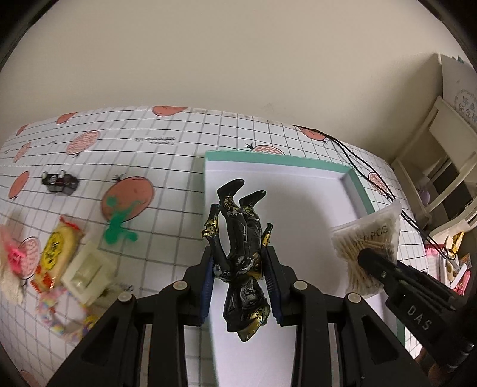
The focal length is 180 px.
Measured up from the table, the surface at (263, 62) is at 4.0 in.
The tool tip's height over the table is 1.8 in.
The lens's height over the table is 6.8 in.
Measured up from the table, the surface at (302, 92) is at 2.4 in.
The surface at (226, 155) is 1.0 in above the table.
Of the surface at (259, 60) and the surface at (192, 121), the surface at (192, 121) is lower.
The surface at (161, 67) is 2.8 in above the table.
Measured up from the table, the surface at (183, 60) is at 3.4 in.
